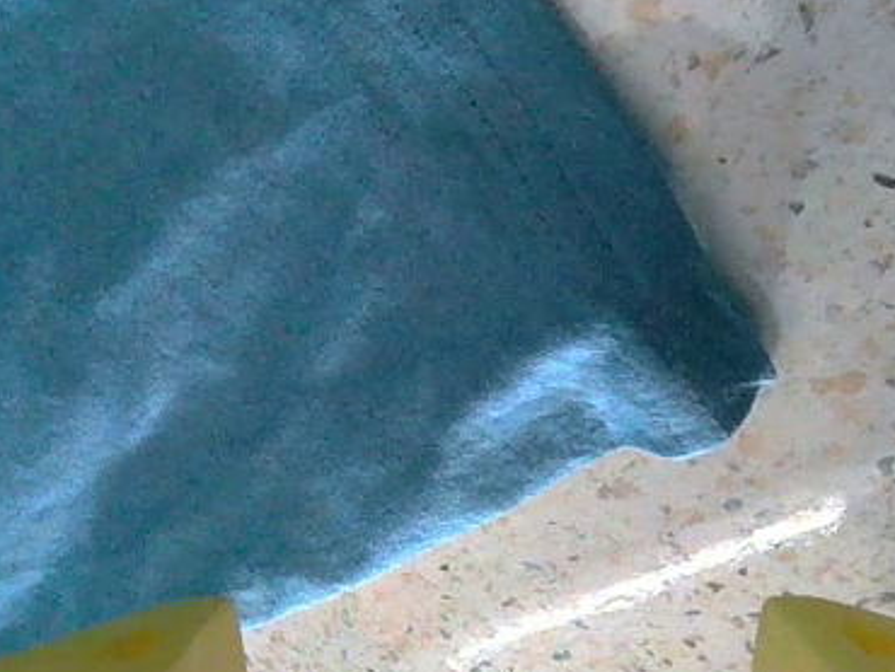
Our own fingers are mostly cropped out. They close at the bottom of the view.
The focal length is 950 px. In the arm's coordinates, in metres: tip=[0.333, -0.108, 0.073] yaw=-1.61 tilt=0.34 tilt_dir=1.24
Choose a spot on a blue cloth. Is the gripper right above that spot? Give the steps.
Blue cloth: pixel (192, 228)
Where the gripper would land: (607, 408)
Gap right in the picture ≈ -0.076 m
Gap up in the picture ≈ 0.018 m
Picture right, in the arm's axes = (cos(yaw), sin(yaw)) = (cos(-1.61), sin(-1.61)) = (-0.039, -0.999)
Picture up, in the arm's axes = (-sin(yaw), cos(yaw)) = (0.999, -0.039)
Move = gap right × picture right + gap up × picture up = -0.076 × (-0.039, -0.999) + 0.018 × (0.999, -0.039) = (0.021, 0.075) m
New position = tip + move = (0.333, -0.108) + (0.021, 0.075) = (0.354, -0.033) m
Length of the move = √(0.021² + 0.075²) = 0.078 m
Lined up (within 0.02 m)? 0.078 ≥ 0.02, so no
